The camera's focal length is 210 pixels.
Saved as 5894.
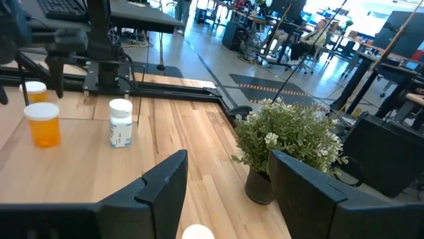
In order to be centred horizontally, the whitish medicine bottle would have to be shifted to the right.
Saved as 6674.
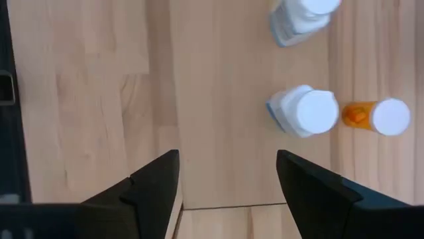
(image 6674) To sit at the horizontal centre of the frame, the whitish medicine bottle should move left.
